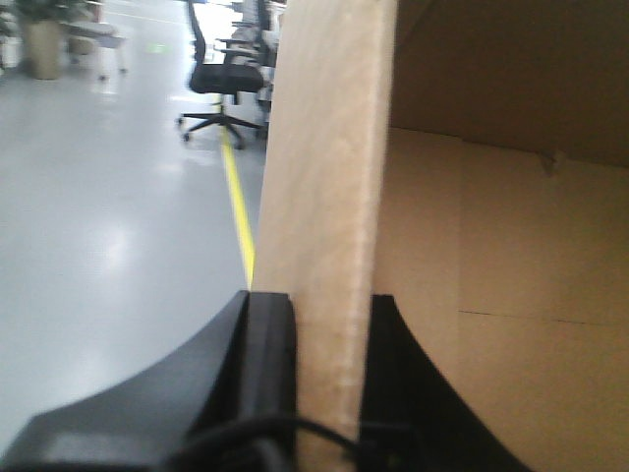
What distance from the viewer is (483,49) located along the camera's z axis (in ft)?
0.659

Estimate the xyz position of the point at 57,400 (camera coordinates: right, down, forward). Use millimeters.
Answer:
(-760, 593, 1507)

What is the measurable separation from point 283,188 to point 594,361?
1.047 feet

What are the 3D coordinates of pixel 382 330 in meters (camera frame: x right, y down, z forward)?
(0.016, 0.024, 0.095)

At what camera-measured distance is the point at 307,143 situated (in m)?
0.129

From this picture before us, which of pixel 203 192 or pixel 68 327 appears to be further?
pixel 203 192

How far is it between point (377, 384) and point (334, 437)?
13mm

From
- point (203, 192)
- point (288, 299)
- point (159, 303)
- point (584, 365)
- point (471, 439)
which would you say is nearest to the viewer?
point (471, 439)

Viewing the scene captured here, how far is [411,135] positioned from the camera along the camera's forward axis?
1.135 ft

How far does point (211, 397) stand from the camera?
73 millimetres

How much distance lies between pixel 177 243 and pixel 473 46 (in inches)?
92.65

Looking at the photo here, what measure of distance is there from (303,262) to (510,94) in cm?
20.2

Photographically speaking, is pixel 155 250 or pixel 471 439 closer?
pixel 471 439

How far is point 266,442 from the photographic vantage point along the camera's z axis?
67mm

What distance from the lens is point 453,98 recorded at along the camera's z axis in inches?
11.01

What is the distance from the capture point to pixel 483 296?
0.351 m

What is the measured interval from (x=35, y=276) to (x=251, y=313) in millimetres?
2202

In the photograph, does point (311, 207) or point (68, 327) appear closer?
point (311, 207)

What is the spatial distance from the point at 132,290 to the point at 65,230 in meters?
0.602

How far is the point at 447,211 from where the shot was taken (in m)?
0.355

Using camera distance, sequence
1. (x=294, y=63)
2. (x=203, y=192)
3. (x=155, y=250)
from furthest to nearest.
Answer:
1. (x=203, y=192)
2. (x=155, y=250)
3. (x=294, y=63)

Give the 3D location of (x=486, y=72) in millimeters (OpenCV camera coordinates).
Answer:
(84, -63, 223)

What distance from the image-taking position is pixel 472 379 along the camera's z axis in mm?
331
